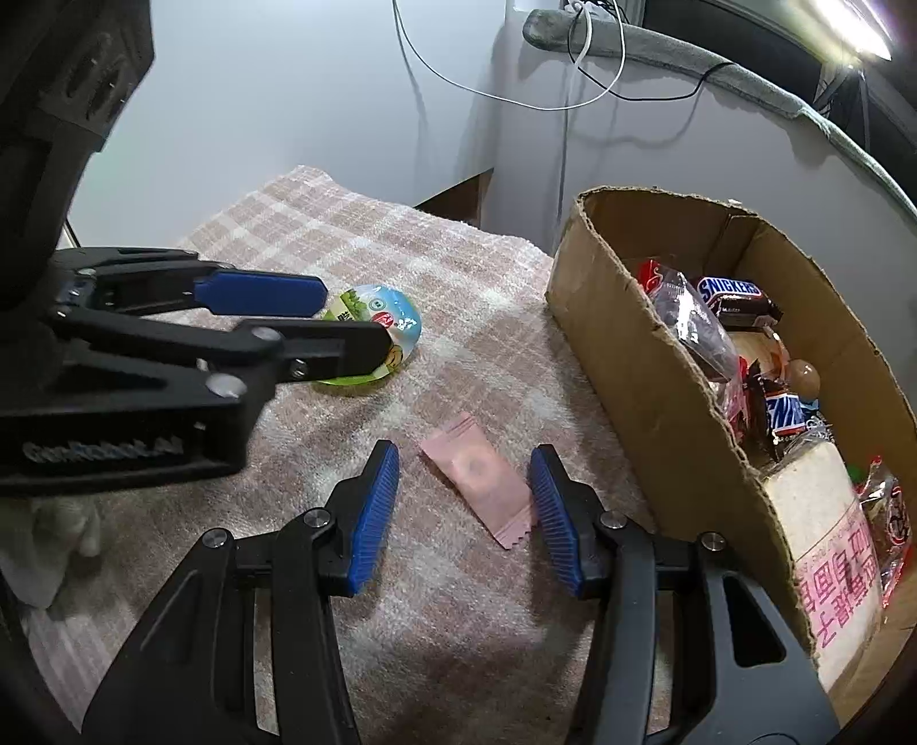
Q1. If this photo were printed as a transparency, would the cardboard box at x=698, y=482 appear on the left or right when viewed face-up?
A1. right

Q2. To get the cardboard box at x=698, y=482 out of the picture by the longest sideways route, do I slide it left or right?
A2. left

